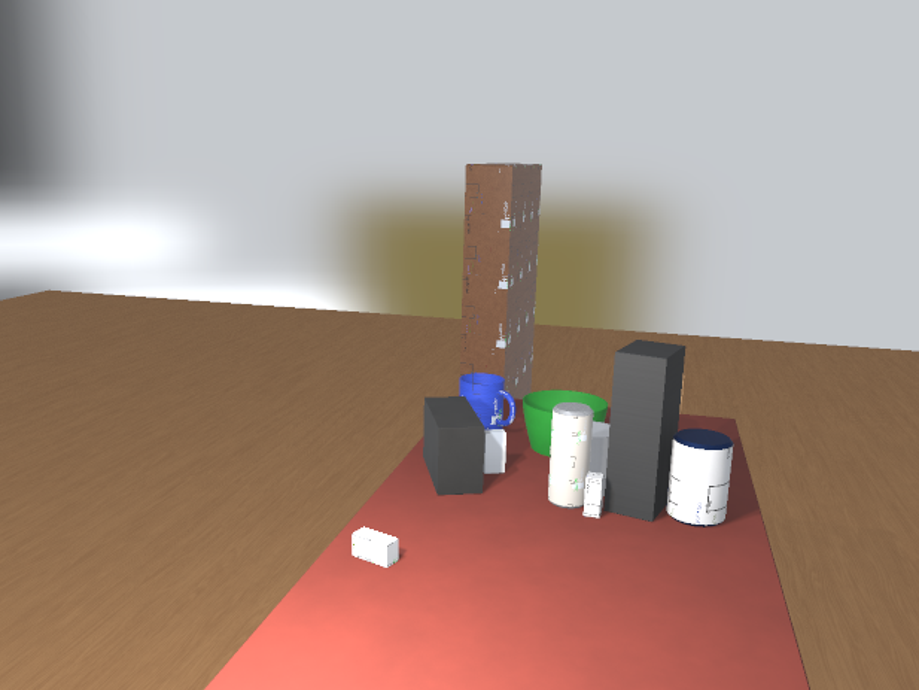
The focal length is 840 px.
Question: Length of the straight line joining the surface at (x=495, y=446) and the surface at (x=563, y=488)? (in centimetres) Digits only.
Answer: 14.9

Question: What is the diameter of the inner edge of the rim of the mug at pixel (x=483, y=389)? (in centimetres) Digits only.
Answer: 7.2

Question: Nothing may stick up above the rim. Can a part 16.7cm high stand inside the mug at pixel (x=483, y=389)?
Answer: no

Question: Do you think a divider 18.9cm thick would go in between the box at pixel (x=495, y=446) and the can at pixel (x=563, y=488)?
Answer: no

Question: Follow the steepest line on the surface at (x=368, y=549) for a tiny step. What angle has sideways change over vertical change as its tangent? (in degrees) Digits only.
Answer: 0

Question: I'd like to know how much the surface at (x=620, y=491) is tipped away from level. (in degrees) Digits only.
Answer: 90

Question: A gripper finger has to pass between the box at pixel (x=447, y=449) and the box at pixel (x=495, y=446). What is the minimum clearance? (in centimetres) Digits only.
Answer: 1.7

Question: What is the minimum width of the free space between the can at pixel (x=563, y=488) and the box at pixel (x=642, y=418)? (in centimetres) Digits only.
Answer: 2.5

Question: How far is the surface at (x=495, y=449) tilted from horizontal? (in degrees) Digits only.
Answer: 90

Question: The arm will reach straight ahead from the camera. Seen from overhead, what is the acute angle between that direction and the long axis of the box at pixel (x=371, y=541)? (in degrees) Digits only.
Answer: 57

